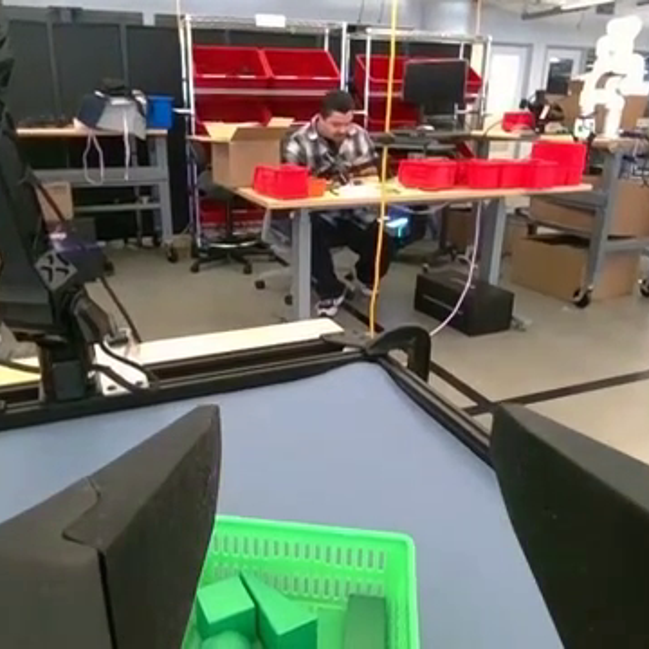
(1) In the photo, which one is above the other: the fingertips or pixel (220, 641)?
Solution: the fingertips
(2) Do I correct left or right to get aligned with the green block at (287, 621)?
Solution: left
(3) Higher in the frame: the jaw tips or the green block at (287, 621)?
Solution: the jaw tips
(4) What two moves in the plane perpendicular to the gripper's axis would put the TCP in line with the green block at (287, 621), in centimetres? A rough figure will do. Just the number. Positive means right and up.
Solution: [-2, -22]
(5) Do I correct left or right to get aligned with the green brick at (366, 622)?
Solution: right
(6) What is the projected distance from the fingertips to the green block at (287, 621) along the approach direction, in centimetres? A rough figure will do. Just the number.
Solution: 16
